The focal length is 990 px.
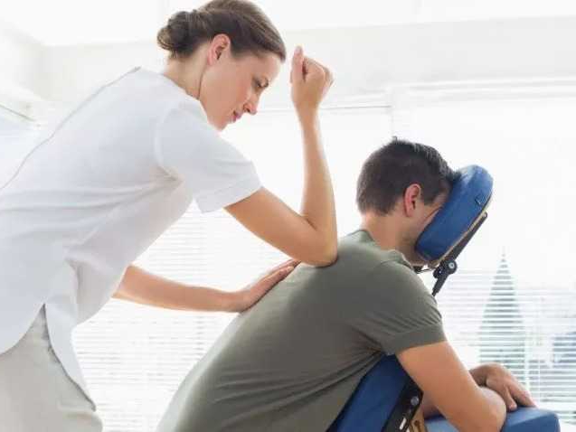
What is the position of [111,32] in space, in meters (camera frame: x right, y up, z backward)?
(-0.81, 0.85, -4.60)

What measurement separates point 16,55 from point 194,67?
2.95 m

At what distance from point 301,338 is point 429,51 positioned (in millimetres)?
2834

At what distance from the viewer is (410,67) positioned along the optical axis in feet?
14.3

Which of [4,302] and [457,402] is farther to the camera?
[457,402]

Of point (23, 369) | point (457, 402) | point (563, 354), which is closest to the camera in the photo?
point (23, 369)

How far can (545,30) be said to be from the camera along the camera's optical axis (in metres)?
4.22

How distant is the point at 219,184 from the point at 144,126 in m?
0.14

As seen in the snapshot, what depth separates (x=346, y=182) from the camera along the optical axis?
14.9ft

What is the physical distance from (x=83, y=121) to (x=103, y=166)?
0.09 meters

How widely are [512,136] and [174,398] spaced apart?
2891 mm

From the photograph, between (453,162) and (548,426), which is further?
(453,162)

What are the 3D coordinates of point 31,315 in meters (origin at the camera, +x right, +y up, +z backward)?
(-0.36, -0.14, -1.39)

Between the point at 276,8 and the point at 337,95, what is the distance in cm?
48

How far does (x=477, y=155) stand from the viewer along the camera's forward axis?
440 cm

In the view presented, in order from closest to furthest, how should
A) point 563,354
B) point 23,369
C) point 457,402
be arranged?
1. point 23,369
2. point 457,402
3. point 563,354

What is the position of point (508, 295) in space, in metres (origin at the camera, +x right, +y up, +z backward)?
(0.98, -0.36, -4.39)

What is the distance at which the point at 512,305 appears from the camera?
4.39 m

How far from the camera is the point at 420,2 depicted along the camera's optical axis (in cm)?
434

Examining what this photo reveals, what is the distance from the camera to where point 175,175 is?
4.98 ft

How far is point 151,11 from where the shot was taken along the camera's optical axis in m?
4.50

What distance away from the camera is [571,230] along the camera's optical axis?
171 inches

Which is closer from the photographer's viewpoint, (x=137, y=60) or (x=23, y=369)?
(x=23, y=369)
